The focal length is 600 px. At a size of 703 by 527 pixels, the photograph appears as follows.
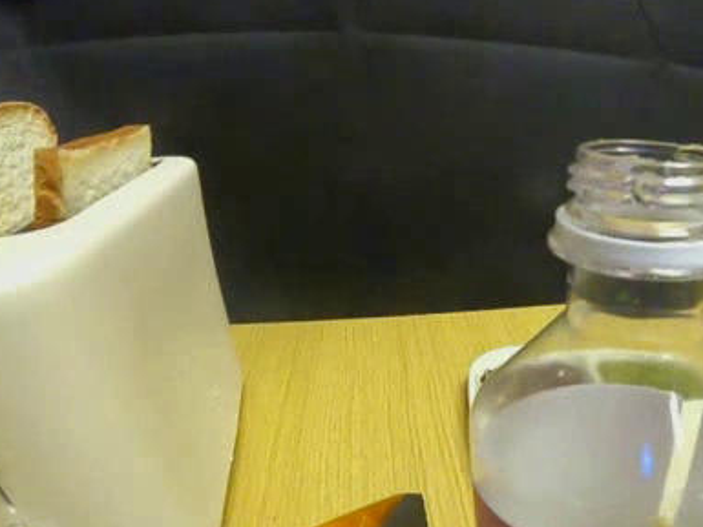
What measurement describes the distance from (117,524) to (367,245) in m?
0.397

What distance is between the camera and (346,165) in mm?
525

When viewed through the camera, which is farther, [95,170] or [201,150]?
[201,150]

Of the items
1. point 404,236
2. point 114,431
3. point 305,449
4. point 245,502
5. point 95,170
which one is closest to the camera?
point 114,431

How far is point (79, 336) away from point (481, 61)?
448 millimetres

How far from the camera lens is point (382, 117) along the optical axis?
20.22 inches

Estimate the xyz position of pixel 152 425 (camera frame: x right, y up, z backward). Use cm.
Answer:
(-8.0, -6.6, -21.1)

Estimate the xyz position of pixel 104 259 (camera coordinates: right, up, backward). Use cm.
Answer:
(-8.6, 0.1, -19.3)

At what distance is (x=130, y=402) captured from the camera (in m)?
0.198

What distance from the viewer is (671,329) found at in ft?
0.278

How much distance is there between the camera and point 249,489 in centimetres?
28.7

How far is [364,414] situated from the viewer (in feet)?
1.138

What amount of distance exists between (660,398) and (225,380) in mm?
288

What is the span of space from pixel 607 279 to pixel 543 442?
0.033 meters

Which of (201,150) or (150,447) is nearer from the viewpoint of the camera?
(150,447)

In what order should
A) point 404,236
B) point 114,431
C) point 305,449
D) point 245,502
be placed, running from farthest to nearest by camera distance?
point 404,236 > point 305,449 > point 245,502 > point 114,431

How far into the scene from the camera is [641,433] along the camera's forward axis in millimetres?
83

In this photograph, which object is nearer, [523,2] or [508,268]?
[523,2]

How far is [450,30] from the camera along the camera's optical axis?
1.613 feet

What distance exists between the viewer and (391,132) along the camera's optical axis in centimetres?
51.8

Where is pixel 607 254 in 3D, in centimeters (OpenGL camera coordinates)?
(3.8, 0.2, -8.4)

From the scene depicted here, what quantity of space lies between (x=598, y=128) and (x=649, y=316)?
0.515 m

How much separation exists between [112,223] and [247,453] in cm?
17.6
